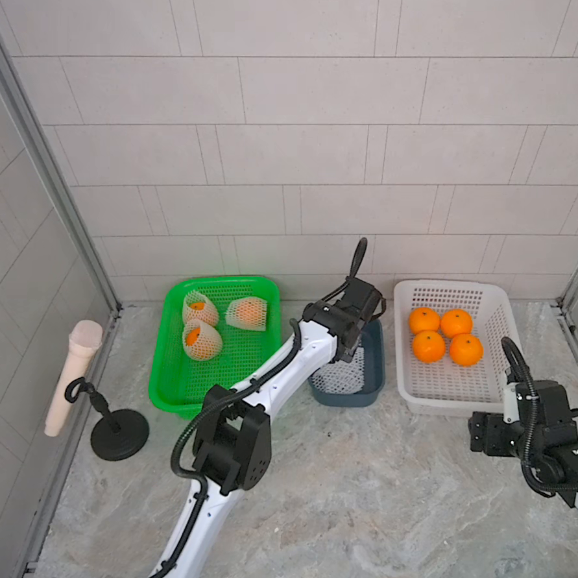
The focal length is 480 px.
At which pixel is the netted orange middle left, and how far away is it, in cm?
(202, 340), 104.5 cm
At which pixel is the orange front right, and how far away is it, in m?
(418, 319), 1.132 m
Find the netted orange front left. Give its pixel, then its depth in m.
(428, 346), 1.078 m
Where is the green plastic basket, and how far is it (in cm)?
(180, 381), 105.7 cm
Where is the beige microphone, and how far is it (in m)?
(84, 337), 0.763 m
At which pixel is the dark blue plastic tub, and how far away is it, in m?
(372, 387), 1.041 m
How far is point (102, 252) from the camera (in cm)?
113.5
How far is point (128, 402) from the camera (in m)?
1.028
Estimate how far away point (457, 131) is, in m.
0.931
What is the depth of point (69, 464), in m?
0.941
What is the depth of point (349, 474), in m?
0.930
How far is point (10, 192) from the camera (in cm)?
85.6
